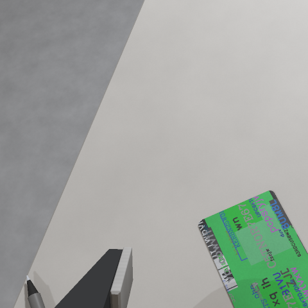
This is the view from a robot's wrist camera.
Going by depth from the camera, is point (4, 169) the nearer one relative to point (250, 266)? No.
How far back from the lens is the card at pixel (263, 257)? 0.285 meters.
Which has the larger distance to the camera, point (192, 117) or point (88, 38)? Point (88, 38).
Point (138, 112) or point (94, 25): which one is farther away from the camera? Point (94, 25).
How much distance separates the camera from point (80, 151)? 0.347 meters.
